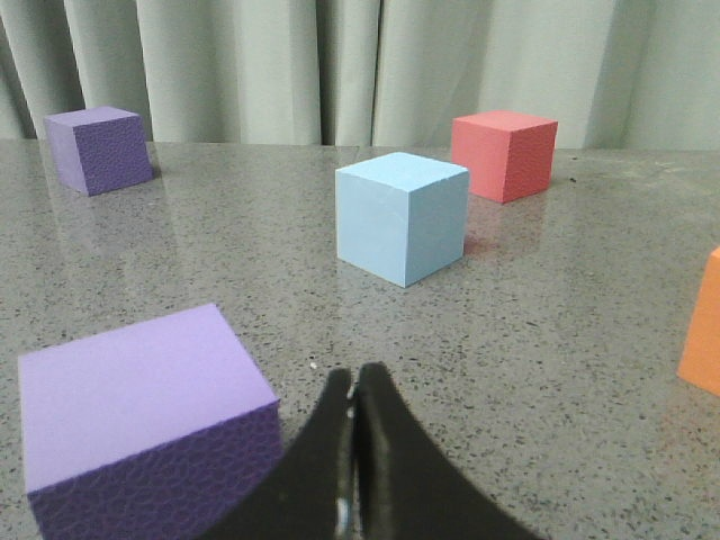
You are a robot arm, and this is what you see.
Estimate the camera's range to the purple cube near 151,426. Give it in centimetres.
14.3 centimetres.
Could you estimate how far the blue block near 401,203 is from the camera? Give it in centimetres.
31.4 centimetres.
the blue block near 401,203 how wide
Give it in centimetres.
8.2 centimetres.
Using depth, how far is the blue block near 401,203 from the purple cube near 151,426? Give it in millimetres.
201 millimetres.
